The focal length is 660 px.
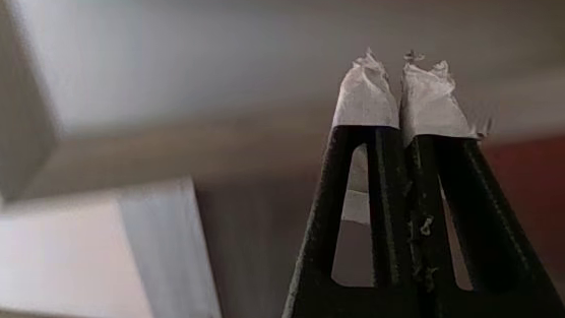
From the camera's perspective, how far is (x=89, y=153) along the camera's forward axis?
0.929 ft

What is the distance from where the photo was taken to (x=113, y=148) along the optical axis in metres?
0.283

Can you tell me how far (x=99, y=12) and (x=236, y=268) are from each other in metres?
0.275

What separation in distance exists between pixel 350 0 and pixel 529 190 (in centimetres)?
20.3

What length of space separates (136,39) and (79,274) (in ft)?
2.316

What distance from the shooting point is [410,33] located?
409 mm

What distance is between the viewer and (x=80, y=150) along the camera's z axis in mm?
283

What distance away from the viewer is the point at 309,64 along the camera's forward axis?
1.438 ft

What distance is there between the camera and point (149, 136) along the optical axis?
28.2 cm

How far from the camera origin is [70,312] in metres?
1.155

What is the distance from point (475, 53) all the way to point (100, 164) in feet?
0.790

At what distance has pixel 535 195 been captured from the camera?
1.586ft

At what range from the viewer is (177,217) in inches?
22.73

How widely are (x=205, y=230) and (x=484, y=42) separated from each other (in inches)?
11.69

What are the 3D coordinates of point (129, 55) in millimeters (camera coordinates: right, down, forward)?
(-104, -72, 459)

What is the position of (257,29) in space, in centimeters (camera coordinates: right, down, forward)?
(-1.6, -8.5, 42.9)

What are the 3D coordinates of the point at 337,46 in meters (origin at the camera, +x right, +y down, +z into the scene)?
(0.036, -0.074, 0.425)
